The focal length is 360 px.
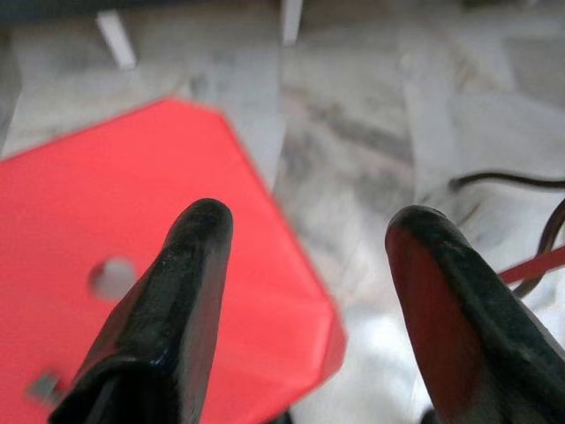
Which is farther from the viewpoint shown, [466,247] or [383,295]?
[383,295]

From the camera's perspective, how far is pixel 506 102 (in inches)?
35.96

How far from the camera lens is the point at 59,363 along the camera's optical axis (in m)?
0.233

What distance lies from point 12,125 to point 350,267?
811 millimetres

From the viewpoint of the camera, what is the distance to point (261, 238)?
275mm

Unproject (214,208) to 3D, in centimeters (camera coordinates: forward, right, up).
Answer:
(9.8, -1.9, 0.1)

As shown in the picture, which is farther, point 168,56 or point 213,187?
point 168,56

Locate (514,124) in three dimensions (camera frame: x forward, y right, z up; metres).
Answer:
(0.893, 0.573, 0.218)

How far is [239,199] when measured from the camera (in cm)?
28.5

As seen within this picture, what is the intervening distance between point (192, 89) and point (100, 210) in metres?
0.654

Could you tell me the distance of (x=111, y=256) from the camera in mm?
262

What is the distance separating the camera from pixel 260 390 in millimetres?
239

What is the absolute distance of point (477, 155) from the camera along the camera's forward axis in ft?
2.801

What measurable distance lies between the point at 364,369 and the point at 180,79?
0.754 meters

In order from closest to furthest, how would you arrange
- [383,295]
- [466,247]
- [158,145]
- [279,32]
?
[466,247] < [158,145] < [383,295] < [279,32]

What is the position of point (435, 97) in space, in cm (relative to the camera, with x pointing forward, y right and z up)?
(90.0, 37.9, 28.8)

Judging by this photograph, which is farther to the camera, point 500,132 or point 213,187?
point 500,132

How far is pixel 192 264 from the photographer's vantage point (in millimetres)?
68

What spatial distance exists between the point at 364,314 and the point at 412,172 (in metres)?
0.345

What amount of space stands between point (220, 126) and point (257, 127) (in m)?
0.539

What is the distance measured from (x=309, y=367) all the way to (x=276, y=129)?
66.0cm

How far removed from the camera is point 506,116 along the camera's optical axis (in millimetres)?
900

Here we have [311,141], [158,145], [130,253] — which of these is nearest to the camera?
[130,253]
